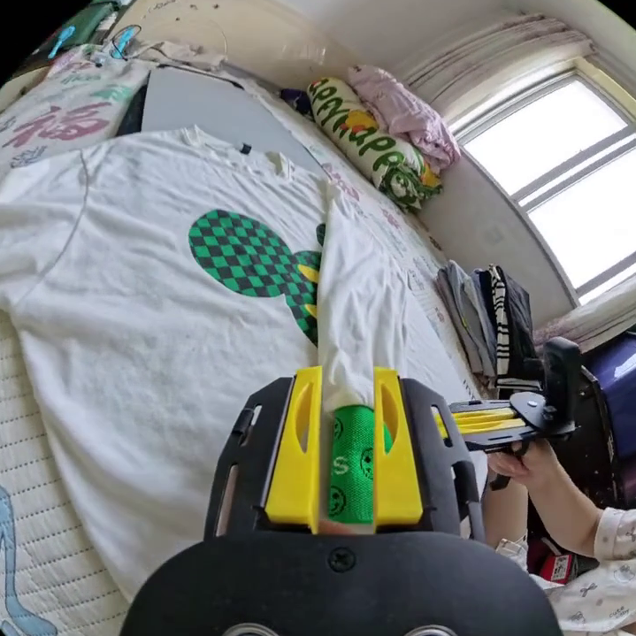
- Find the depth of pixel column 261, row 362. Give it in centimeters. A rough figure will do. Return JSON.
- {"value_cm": 23}
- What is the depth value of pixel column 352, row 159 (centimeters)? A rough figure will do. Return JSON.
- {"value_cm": 135}
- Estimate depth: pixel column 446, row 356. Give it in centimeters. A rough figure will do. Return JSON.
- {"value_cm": 53}
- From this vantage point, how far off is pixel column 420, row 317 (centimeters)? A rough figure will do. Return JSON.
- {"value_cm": 54}
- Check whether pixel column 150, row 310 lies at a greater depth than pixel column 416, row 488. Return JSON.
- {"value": true}
